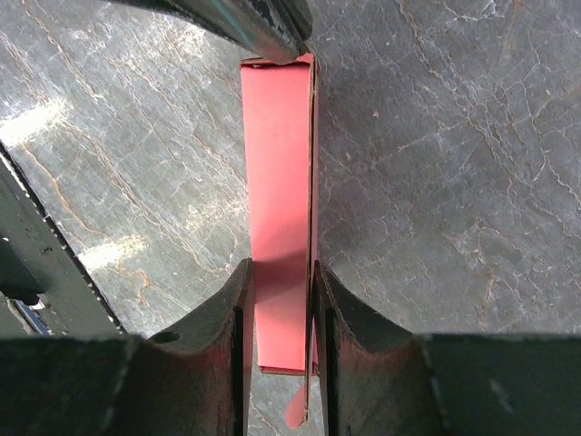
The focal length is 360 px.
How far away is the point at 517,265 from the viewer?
208 mm

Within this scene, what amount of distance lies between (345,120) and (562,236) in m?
0.140

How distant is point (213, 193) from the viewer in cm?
21.4

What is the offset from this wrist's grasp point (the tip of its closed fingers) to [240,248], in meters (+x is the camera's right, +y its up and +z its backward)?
(-0.029, -0.001, -0.077)

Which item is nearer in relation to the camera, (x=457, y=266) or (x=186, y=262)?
(x=457, y=266)

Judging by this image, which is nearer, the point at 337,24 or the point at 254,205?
the point at 254,205

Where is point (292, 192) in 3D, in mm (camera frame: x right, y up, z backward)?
(1, 9, -126)

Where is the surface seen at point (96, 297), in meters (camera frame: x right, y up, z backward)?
(-0.140, -0.057, -0.256)

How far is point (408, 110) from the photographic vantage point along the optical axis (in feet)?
0.603

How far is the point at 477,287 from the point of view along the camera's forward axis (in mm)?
216

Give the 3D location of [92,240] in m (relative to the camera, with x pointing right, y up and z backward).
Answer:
(-0.133, -0.015, -0.238)

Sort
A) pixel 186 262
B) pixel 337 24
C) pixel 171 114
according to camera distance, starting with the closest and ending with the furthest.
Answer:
pixel 337 24, pixel 171 114, pixel 186 262

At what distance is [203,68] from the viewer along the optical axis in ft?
0.618

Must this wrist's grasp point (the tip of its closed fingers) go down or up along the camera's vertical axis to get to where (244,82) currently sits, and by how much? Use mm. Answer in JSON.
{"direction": "up", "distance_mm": 62}

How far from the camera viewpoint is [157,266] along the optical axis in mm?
240

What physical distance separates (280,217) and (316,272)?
24 millimetres

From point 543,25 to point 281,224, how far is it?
6.08 inches

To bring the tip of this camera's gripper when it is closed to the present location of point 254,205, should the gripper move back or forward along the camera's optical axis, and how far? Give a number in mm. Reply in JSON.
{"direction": "back", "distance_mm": 18}

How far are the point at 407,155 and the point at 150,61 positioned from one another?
0.148 m

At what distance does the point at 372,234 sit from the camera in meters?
0.212

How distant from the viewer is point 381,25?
171 mm

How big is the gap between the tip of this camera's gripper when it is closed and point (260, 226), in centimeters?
2.3

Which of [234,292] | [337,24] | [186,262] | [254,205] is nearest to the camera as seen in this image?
[234,292]

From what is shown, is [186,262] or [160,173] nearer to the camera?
[160,173]

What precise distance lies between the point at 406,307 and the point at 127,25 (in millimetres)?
230

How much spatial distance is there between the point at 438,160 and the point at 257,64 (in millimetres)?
122

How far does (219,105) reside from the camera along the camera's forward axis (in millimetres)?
195
